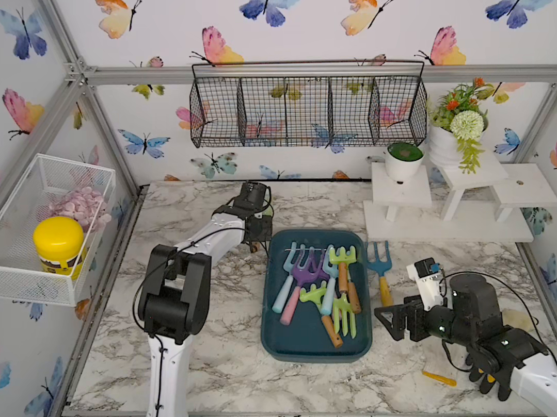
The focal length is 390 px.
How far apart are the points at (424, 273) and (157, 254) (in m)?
0.464
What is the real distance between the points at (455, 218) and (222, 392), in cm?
78.1
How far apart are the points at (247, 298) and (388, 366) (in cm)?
37.7
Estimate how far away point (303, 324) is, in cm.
93.9
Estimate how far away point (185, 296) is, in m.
0.581
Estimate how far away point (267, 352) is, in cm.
83.0
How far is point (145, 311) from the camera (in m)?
0.592
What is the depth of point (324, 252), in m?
1.059
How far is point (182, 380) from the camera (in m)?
0.647
